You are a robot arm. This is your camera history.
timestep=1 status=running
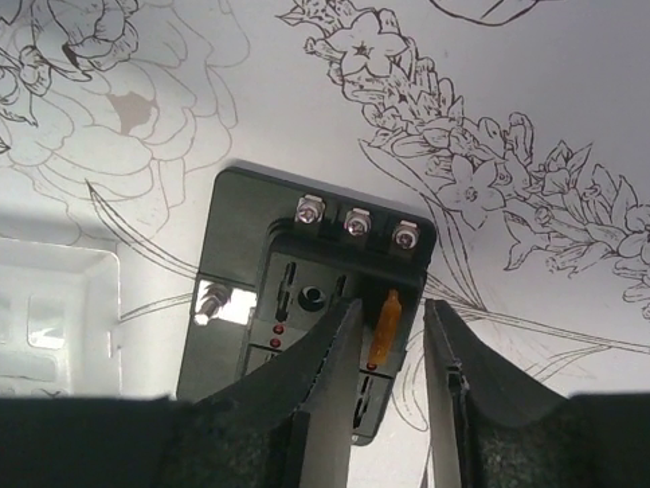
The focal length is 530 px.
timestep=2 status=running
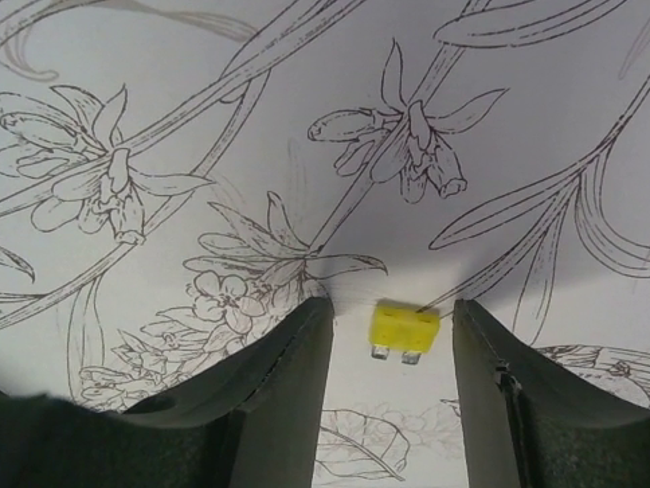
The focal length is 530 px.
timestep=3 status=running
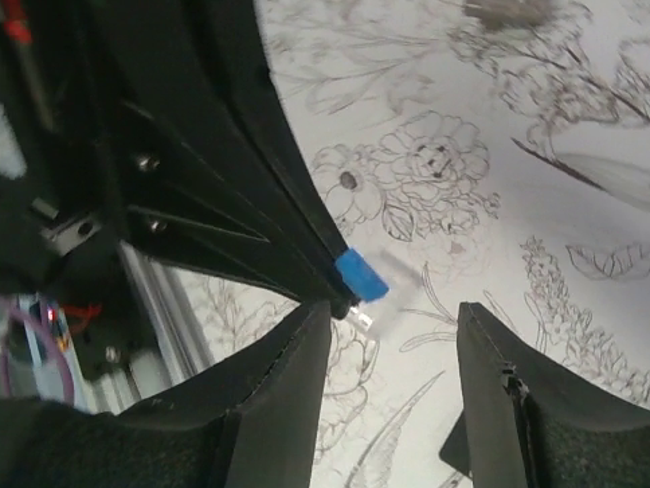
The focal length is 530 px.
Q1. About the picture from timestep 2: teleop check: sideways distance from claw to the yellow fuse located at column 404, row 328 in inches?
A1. right by 0.3 in

